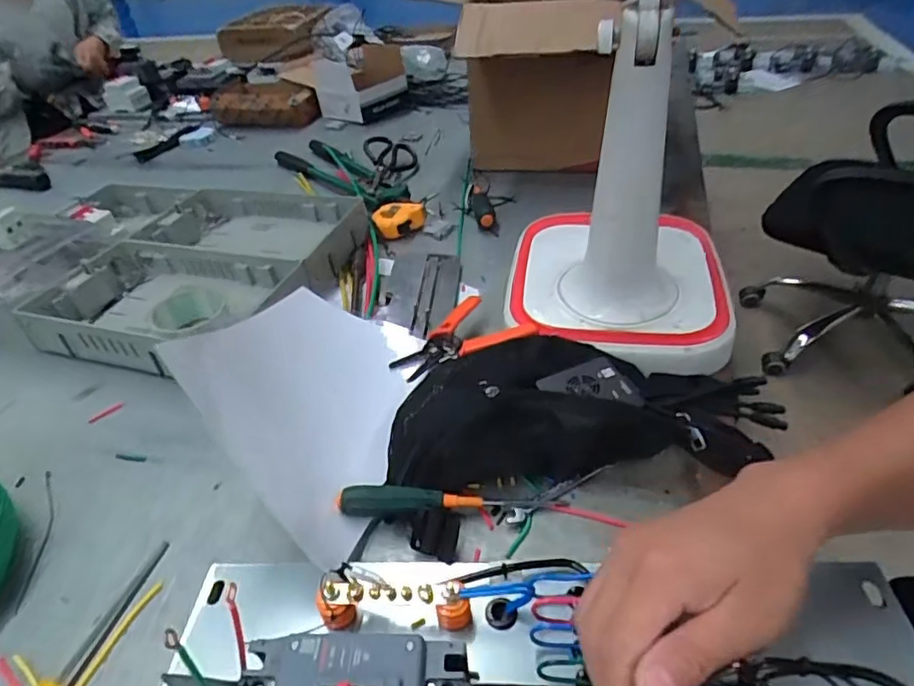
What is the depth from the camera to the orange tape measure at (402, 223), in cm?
87.9
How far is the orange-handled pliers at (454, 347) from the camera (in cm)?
61.3
